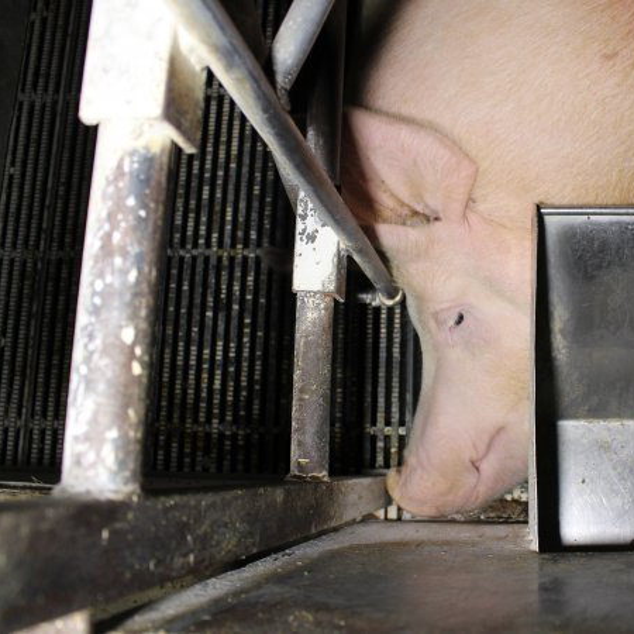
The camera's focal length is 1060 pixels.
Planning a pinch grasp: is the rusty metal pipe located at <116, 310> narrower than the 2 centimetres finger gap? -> No
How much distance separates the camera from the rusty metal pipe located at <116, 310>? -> Roughly 65.2 centimetres
